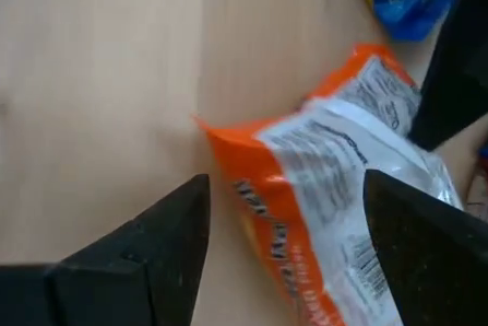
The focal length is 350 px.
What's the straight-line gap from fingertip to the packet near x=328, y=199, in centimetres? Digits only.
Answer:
2.4
